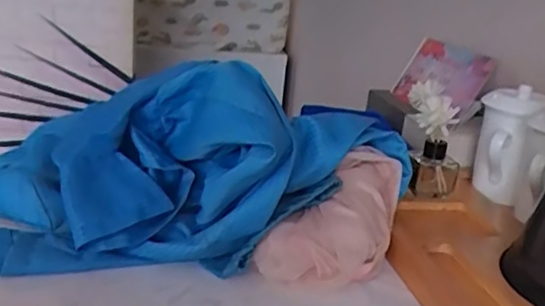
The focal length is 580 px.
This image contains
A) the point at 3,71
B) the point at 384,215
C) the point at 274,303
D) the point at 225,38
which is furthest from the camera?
the point at 225,38

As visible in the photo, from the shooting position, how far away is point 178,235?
1.579 ft

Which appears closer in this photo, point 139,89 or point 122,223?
point 122,223

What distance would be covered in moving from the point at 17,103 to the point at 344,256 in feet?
3.69

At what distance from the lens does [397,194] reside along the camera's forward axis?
0.55 meters

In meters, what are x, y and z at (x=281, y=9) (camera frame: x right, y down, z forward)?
(0.030, -0.471, 1.902)

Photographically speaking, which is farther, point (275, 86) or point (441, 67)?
point (275, 86)

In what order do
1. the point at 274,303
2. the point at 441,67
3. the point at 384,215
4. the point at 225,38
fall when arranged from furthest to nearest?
the point at 225,38
the point at 441,67
the point at 384,215
the point at 274,303

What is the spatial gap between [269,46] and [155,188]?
1543 mm

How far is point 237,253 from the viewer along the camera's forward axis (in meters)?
0.48

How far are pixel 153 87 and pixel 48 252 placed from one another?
170 millimetres

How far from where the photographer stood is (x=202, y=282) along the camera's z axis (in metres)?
0.47

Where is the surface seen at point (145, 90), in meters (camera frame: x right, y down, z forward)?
(-0.117, -0.057, 0.533)

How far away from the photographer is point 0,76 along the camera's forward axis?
1265 mm

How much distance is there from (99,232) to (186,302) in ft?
0.29

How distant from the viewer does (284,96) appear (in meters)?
2.12

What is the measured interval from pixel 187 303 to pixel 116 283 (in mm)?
66

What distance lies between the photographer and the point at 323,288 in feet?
1.52

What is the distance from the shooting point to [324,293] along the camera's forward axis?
0.46 m

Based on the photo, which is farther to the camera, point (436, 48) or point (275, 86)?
point (275, 86)

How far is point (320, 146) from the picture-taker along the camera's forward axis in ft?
1.75

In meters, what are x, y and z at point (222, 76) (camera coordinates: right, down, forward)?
(-0.042, -0.064, 0.488)
